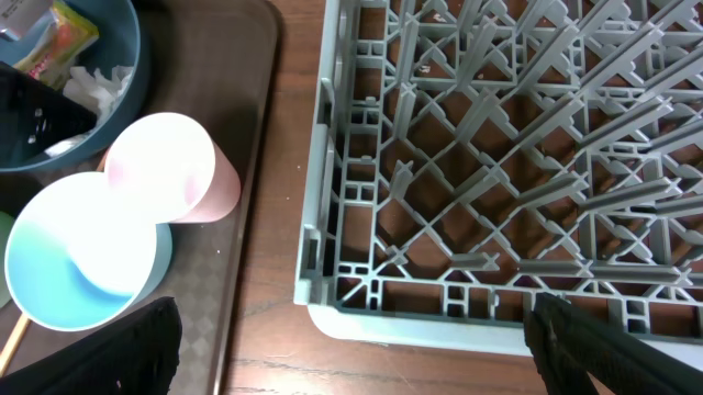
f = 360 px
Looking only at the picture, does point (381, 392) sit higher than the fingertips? No.
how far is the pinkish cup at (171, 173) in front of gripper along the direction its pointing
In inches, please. About 7.3 in, forward only.
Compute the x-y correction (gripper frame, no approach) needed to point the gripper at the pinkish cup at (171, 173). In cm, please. The in-plane displacement from the gripper axis to the pinkish cup at (171, 173) amounts to 13.8 cm to the left and 2.8 cm down.
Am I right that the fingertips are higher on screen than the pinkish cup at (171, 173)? No.
